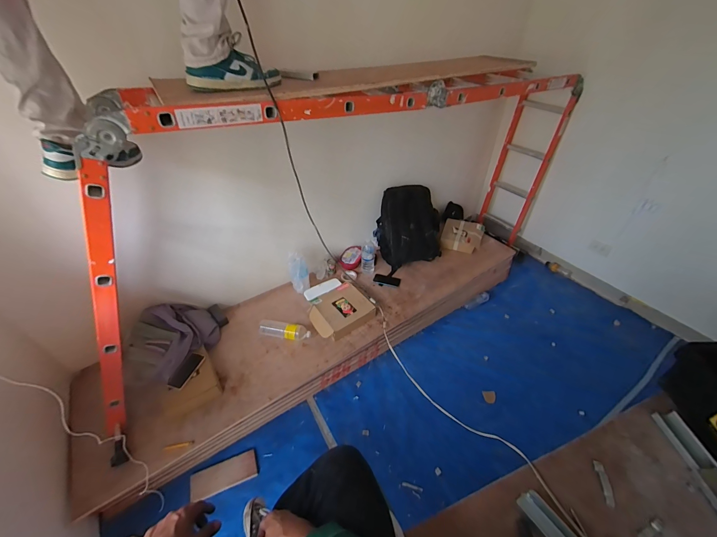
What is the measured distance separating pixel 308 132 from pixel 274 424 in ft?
5.023

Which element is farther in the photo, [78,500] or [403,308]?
[403,308]

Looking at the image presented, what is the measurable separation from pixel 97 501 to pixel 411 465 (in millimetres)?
1138

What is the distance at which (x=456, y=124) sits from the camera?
2038 millimetres

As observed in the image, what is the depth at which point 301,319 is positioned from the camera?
1561 millimetres

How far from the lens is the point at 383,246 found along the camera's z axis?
1.900 m

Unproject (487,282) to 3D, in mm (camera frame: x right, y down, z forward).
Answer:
(842, 93, 2001)

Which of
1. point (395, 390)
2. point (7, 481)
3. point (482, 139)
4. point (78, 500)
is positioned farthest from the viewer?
point (482, 139)

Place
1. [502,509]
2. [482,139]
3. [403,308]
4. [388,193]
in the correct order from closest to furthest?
[502,509] → [403,308] → [388,193] → [482,139]

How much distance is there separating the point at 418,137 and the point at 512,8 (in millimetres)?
777

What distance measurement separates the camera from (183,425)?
47.18 inches

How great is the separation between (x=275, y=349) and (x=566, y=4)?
7.060 ft

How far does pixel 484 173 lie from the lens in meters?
2.278

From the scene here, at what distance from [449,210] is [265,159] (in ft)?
4.694

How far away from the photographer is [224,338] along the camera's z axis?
1576mm

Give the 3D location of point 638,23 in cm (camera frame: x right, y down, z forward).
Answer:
(121.6, -106.5, 133.7)

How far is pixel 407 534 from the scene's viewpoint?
628 mm

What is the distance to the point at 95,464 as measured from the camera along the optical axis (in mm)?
1084

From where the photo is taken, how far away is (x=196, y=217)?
1373 millimetres

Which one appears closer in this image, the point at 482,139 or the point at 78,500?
the point at 78,500

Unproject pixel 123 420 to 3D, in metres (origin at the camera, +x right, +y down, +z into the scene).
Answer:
(-0.884, 0.573, 1.158)

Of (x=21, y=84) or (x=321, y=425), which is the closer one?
(x=21, y=84)

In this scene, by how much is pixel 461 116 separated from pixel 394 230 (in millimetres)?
898
